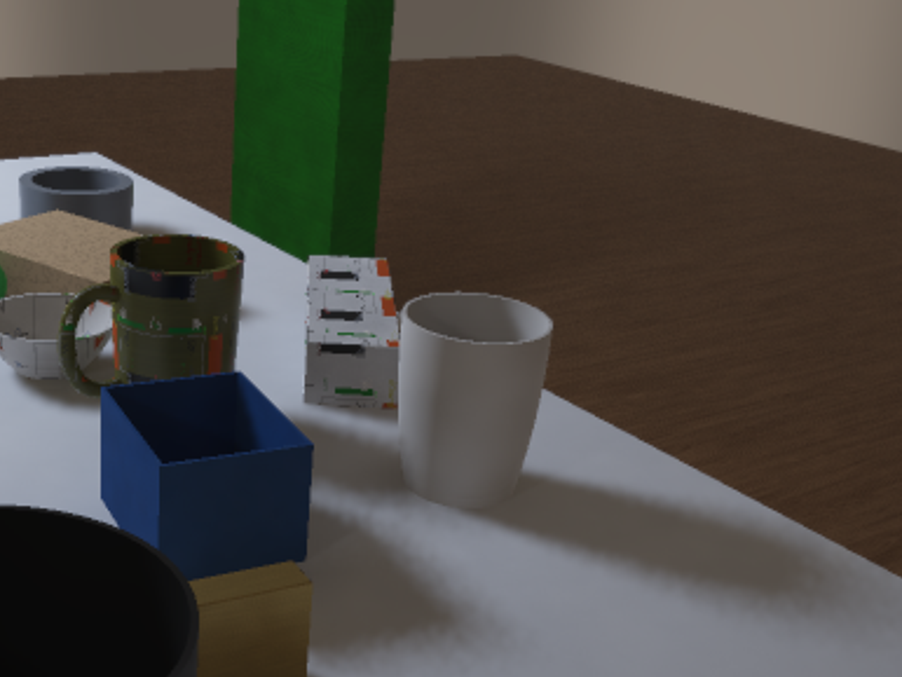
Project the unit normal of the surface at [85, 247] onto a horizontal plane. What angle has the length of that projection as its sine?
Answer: 0°.
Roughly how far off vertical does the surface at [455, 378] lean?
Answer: 2°.
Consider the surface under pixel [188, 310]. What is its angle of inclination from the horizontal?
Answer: 88°.
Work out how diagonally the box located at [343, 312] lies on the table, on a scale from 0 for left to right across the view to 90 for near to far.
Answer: 85°.
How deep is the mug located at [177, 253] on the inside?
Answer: 10 centimetres.
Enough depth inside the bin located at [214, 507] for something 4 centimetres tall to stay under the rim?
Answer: Yes.
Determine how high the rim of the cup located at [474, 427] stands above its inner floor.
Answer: 10 centimetres.
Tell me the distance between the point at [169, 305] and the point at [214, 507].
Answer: 16 centimetres.
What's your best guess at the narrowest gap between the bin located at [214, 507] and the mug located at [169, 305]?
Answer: 6 centimetres.
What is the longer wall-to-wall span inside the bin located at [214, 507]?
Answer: 9 centimetres.
